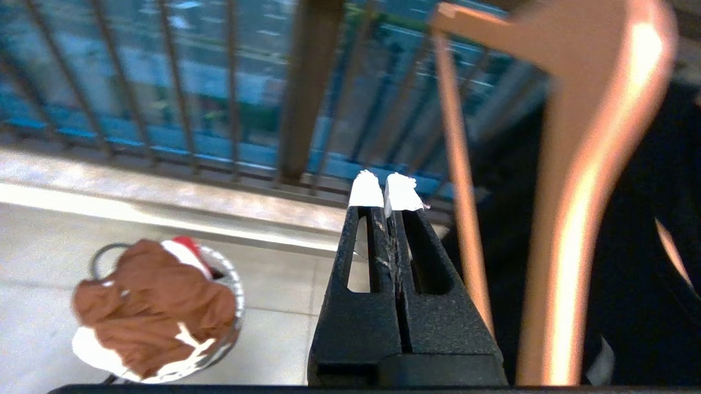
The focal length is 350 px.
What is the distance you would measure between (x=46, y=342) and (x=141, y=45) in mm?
1019

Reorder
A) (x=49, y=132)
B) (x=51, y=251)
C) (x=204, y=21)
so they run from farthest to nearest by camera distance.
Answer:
(x=51, y=251) → (x=49, y=132) → (x=204, y=21)

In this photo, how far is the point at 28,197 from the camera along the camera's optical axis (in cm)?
118.9

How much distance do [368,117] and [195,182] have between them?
640 millimetres

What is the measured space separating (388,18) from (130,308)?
2.820 ft

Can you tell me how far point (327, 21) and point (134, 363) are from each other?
890 millimetres

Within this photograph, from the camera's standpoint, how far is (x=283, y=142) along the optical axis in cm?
100.8

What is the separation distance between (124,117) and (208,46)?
1.393 ft

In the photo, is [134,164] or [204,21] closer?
[204,21]

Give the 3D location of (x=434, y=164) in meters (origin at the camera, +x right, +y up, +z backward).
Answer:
(0.252, 0.112, -1.099)

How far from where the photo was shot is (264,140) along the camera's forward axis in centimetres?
105.9

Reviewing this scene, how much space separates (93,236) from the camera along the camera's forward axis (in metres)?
1.297

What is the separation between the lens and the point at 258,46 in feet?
2.501

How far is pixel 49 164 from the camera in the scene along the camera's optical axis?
110.3 cm

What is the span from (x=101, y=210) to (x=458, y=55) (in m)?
1.277

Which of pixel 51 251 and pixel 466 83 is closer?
pixel 466 83

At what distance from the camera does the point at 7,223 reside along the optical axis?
4.120ft

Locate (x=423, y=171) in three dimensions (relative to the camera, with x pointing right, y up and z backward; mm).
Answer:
(225, 94, -1124)

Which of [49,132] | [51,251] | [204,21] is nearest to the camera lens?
[204,21]

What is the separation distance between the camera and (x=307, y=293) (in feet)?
4.430

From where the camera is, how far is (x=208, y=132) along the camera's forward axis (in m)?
1.034

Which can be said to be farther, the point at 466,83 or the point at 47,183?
the point at 47,183

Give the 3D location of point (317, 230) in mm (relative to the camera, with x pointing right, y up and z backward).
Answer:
(-121, -102, -1210)
